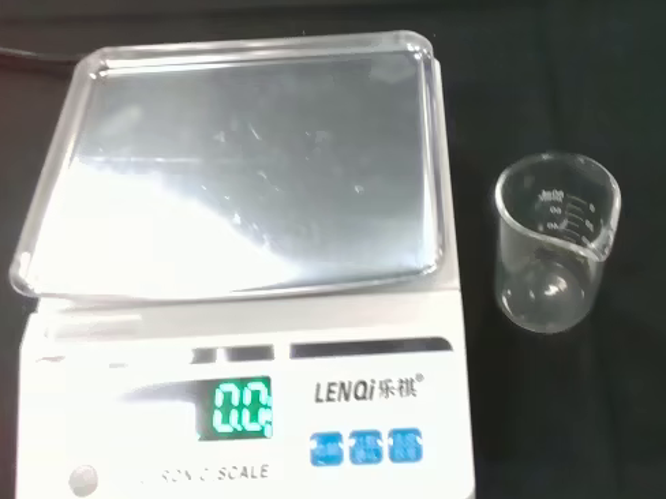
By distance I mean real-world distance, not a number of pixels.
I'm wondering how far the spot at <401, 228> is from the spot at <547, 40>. Approx. 9.3 inches.
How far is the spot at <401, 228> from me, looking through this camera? Approx. 14.0 inches.
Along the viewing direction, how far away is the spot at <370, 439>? Approx. 13.3 inches.
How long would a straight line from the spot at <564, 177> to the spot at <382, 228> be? Approx. 3.5 inches.
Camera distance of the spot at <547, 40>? Approx. 20.7 inches.
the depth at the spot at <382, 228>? Approx. 14.1 inches.
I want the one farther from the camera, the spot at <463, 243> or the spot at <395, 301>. The spot at <463, 243>.
